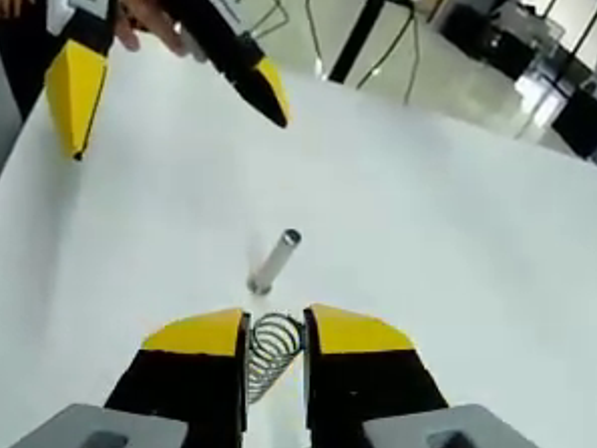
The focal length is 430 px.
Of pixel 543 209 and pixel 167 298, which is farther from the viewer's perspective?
pixel 543 209

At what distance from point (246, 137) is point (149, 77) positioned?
12.4 centimetres

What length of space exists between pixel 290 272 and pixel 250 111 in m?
0.202

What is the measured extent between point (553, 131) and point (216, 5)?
4.720 meters

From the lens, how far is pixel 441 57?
3.943m

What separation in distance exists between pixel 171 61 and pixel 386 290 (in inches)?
13.29

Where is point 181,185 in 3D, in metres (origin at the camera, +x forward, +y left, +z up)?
(0.325, 0.091, 0.028)

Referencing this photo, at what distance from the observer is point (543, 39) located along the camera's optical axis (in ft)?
14.327

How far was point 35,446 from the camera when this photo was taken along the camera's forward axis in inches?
2.04

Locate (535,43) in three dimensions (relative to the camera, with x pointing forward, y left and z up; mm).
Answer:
(4396, -3041, 2064)

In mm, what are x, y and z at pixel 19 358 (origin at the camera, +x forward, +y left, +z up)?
(187, 145, -82)

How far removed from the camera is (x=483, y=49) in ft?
14.579

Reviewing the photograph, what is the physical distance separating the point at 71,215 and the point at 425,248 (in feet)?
1.007

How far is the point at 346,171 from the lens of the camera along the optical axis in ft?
1.415

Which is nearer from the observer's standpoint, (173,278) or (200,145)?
(173,278)

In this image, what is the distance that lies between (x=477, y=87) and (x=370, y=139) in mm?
3831

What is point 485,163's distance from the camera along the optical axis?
0.594 metres

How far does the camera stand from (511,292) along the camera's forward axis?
1.331ft

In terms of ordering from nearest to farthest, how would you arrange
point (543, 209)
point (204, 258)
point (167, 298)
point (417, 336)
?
point (167, 298) → point (204, 258) → point (417, 336) → point (543, 209)

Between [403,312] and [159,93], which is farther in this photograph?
[159,93]

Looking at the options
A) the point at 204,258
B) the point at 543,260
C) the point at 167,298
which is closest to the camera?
the point at 167,298

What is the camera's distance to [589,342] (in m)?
0.398

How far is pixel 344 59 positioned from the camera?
81.1 centimetres
